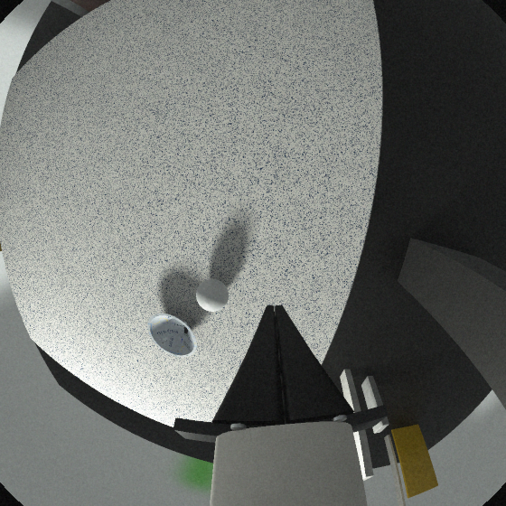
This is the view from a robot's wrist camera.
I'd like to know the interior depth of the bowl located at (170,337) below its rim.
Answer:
Around 25mm.
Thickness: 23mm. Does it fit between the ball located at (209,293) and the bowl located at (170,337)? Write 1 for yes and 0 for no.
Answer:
1
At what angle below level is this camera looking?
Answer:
Around 71 deg.
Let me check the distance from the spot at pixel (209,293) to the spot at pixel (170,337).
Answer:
Around 147mm.
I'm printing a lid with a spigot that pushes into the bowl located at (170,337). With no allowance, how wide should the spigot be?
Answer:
Around 79mm.
